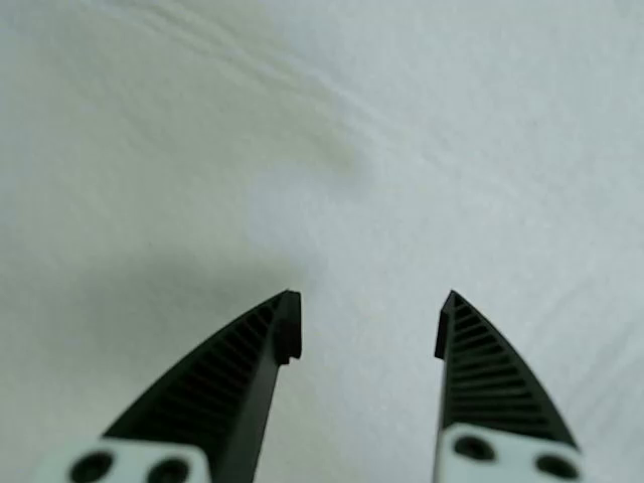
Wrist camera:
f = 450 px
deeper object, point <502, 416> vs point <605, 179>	Point <605, 179>
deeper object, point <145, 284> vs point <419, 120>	Point <145, 284>
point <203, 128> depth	0.167 m
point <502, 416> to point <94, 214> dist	0.161 m
